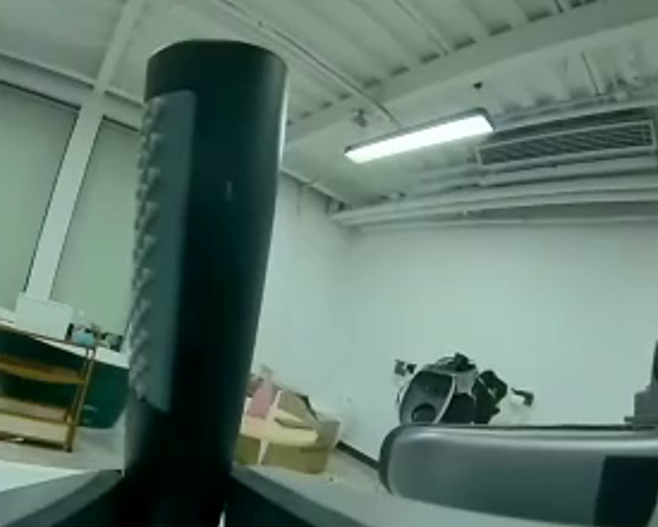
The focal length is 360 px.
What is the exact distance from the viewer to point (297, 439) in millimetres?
1227

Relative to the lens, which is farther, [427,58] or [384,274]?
[384,274]

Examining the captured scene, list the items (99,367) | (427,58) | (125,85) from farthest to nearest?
(125,85) > (427,58) > (99,367)

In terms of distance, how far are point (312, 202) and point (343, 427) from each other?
8.267 feet

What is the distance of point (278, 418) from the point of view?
54.88 inches

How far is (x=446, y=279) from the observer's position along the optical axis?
371.1 cm

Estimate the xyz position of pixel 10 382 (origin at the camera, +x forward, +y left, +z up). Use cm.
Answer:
(154.5, 189.0, -73.8)

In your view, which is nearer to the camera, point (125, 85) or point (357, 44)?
point (357, 44)

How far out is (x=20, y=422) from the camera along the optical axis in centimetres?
133.7

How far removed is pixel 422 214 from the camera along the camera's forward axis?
3750 mm

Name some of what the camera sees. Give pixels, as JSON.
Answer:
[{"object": "handle", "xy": [185, 317]}]

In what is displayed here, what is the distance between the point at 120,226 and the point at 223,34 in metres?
1.794

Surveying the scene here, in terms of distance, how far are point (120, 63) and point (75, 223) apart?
140.5 cm

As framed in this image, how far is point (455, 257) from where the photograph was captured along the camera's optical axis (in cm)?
371.5

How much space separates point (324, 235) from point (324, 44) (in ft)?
7.906

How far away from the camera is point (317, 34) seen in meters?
2.160

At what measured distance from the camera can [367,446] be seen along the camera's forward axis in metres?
3.648

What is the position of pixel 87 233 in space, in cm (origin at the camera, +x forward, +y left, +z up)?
(258.4, 198.4, 30.5)
